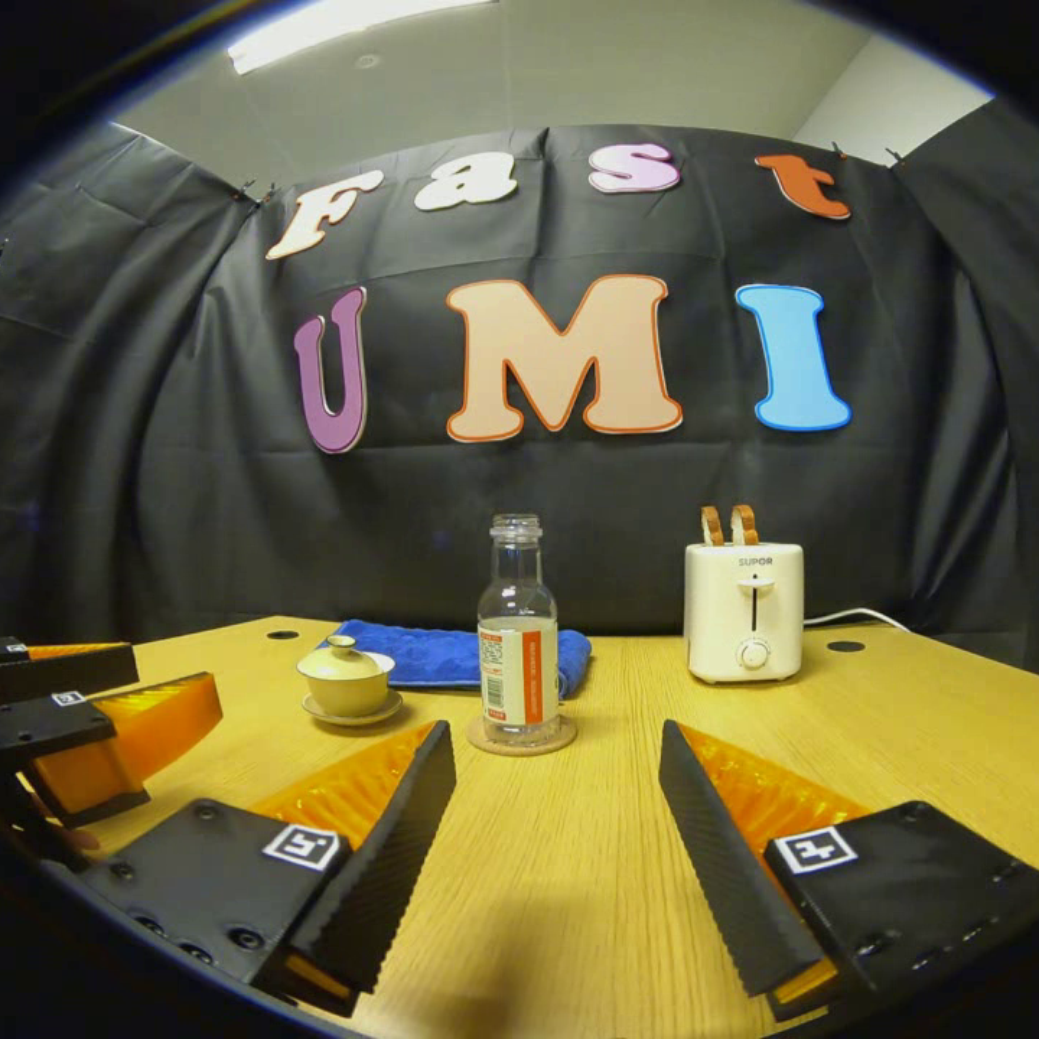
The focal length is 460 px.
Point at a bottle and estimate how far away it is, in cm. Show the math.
Pixel: (515, 625)
Edges: (478, 631), (556, 628)
Span in pixels = sqrt((556 - 478)**2 + (631 - 628)**2) = 78 px
Real span ~ 5.6 cm
Depth = focal length * real span / span in pixels = 460 * 5.6 / 78 = 33.0 cm
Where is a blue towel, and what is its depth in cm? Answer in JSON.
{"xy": [437, 654], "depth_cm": 48.6}
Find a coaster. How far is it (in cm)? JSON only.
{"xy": [476, 726], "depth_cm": 34.7}
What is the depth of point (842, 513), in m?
0.62
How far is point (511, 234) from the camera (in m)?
0.65
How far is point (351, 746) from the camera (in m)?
0.30
